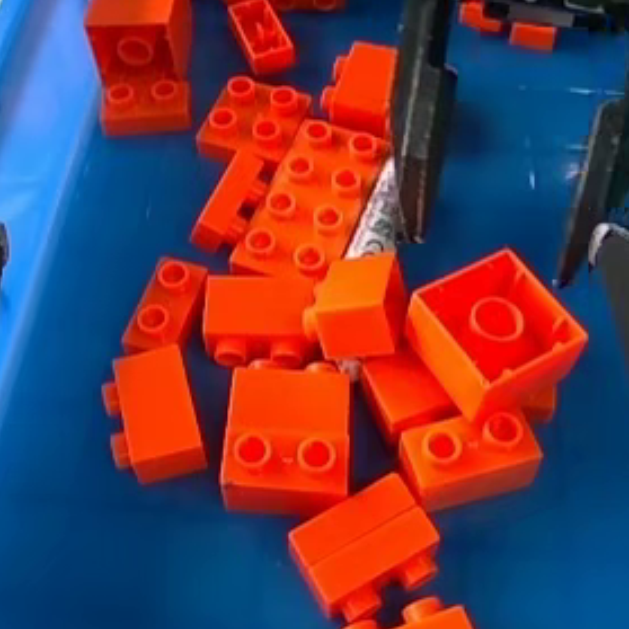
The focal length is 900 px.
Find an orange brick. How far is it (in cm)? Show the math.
Location: (170, 307)
Edge pixels: (150, 348), (191, 264)
Size in the image = √((191 - 150)² + (348 - 264)²) = 93 px
Physical size ≈ 2.5 cm
Depth = focal length · physical size / size in the image = 900 · 2.5 / 93 = 24.2 cm
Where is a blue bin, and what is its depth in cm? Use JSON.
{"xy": [95, 589], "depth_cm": 20.7}
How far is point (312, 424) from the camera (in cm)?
21.0
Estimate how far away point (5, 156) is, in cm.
24.0
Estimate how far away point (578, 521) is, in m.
0.208
